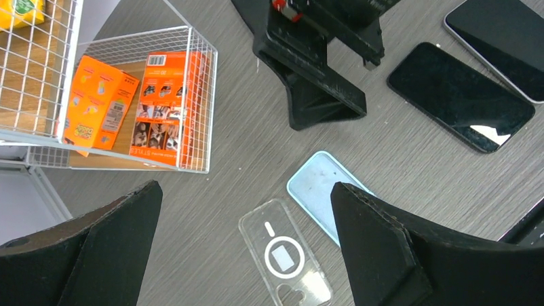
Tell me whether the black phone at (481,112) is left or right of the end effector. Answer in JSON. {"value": "right"}
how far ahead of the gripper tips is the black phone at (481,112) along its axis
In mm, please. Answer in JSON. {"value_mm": 165}
